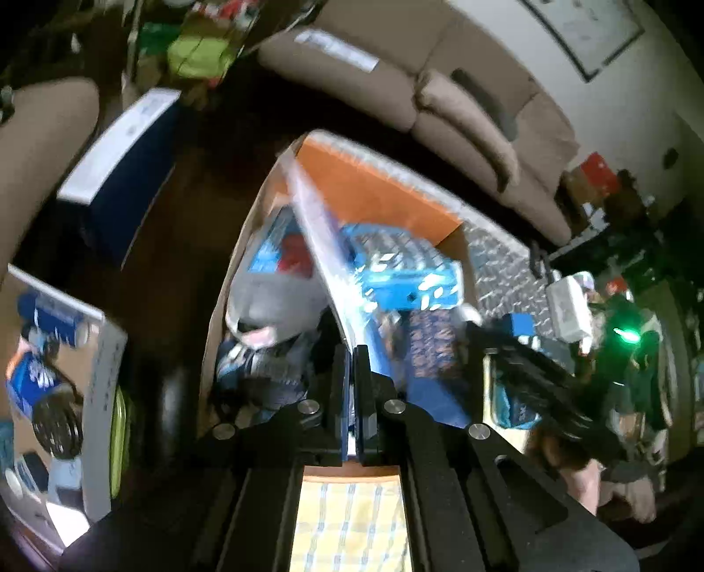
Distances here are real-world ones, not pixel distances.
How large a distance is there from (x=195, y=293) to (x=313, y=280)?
0.567 m

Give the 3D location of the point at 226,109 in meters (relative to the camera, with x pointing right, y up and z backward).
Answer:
(-0.495, 0.703, -0.852)

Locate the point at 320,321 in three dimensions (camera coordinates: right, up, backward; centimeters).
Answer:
(-2.0, -2.7, -19.0)

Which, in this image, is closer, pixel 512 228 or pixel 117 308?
pixel 117 308

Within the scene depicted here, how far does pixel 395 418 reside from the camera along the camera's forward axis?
76 millimetres

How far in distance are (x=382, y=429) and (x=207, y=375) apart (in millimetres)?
121

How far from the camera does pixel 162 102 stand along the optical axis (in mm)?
448

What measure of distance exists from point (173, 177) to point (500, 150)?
1.156 m

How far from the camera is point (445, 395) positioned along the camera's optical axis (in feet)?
0.614

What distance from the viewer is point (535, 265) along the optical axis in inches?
25.15

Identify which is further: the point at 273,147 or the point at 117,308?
the point at 273,147

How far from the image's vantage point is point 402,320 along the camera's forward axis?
0.241m

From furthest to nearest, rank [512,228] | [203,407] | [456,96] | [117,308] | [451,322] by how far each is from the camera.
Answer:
[512,228], [456,96], [117,308], [451,322], [203,407]

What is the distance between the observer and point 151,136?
44.4 cm

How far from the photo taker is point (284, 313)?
184 mm

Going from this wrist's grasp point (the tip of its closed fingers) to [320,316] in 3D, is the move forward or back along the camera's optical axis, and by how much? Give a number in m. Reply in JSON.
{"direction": "forward", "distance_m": 0.057}

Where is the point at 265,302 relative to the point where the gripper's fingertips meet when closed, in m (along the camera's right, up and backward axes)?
(-0.056, 0.022, -0.046)

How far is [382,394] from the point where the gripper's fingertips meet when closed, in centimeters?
4.2

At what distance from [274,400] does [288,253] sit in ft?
0.350

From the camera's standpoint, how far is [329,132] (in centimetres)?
91.3

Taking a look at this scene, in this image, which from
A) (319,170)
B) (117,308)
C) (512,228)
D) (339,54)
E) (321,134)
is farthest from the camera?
(512,228)

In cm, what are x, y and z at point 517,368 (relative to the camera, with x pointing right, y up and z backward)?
(11.4, -5.7, -15.2)

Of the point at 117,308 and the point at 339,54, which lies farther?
the point at 339,54

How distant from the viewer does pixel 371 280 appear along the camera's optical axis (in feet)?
0.789

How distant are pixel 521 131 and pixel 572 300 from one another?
3.988ft

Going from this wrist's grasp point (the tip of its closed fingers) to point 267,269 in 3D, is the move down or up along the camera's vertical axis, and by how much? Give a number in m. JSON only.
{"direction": "up", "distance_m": 0.044}

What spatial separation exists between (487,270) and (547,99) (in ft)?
4.974
